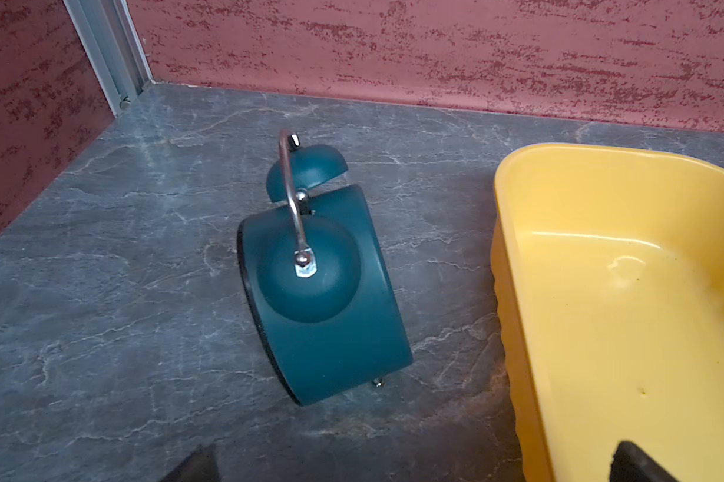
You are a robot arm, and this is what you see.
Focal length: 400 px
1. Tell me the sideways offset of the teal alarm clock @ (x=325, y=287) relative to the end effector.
29 millimetres left
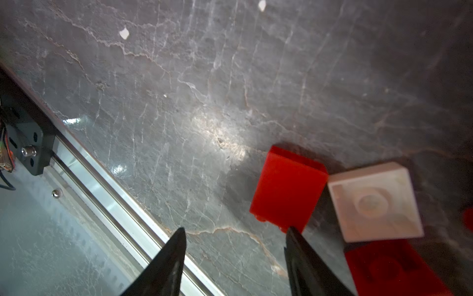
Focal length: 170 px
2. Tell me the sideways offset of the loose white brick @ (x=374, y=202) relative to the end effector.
69 millimetres right
